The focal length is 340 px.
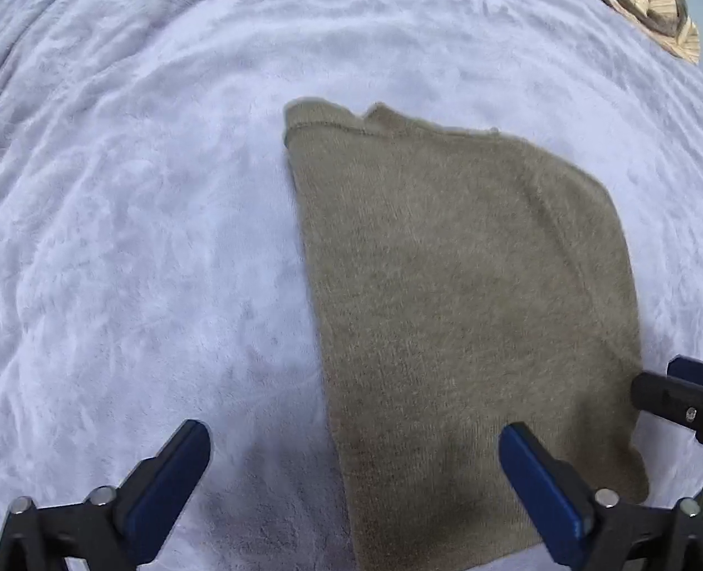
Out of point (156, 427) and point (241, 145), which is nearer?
point (156, 427)

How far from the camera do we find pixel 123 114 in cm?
21.6

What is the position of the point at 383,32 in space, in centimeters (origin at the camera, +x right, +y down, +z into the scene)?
(2.6, -22.4, 24.1)

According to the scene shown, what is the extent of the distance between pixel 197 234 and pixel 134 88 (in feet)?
0.577

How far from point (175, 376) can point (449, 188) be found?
187 millimetres

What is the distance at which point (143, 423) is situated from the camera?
16.1 centimetres

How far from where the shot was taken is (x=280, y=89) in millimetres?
226

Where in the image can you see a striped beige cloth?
(645, 0)

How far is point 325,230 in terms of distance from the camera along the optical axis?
164 mm

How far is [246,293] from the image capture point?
18.9 centimetres

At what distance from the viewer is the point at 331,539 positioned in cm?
15.2

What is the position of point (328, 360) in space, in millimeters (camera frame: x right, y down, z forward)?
(-11, 35, 157)

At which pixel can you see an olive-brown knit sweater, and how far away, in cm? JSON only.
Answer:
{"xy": [467, 323], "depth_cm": 15.8}

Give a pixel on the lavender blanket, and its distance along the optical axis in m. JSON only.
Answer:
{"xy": [128, 222], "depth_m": 0.193}

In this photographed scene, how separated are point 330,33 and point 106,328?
0.933 feet

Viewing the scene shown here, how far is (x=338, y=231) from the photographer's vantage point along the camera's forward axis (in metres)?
0.162

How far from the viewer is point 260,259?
7.60 inches

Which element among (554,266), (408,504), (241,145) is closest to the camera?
(408,504)

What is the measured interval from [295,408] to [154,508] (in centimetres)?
11.7

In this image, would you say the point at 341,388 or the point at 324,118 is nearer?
the point at 341,388
